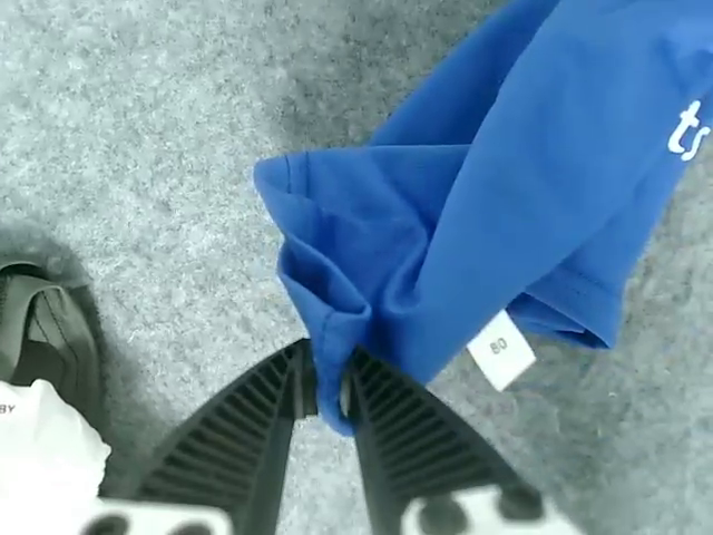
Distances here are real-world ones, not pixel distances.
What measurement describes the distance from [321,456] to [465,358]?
0.272 feet

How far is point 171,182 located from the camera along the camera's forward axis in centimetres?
20.9

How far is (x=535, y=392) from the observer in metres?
0.226

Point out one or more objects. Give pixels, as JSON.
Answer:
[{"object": "small white tag", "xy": [500, 349]}, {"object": "blue shirt", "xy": [501, 201]}]

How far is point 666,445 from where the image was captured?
0.753 feet

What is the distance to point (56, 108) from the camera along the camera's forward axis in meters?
0.203

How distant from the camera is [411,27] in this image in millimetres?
189

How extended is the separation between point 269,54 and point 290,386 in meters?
0.135

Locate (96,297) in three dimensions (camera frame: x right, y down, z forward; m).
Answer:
(-0.114, 0.012, 0.223)

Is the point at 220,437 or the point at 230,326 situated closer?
the point at 220,437

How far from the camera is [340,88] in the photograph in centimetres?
19.6

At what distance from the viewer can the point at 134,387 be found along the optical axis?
234mm

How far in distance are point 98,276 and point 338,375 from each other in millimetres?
144

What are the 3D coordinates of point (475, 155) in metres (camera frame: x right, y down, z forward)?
(0.034, -0.032, 0.144)

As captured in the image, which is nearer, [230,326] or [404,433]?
[404,433]

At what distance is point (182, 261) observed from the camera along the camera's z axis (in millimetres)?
218

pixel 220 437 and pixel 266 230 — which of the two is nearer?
pixel 220 437

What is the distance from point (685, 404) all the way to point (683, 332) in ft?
0.113
